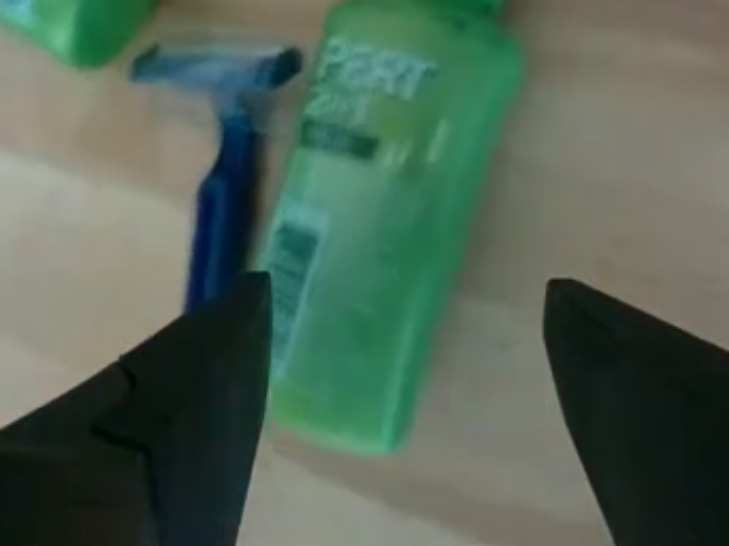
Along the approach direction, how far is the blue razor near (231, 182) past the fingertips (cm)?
4.5 centimetres
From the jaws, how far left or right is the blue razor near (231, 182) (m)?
left: 0.035 metres
